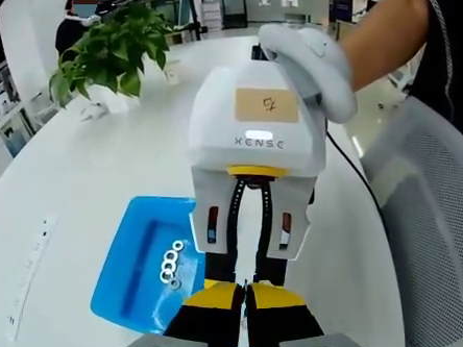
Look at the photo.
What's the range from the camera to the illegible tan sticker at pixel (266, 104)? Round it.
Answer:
The depth is 3 inches.
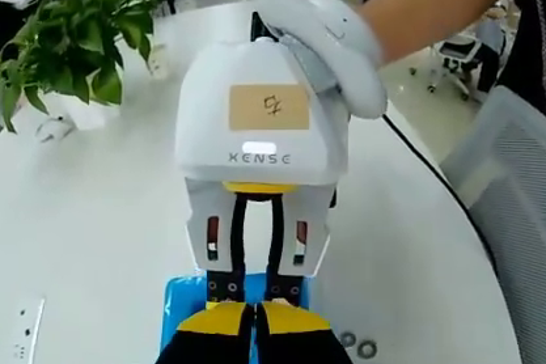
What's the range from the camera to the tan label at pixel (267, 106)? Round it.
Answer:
The depth is 3 inches.
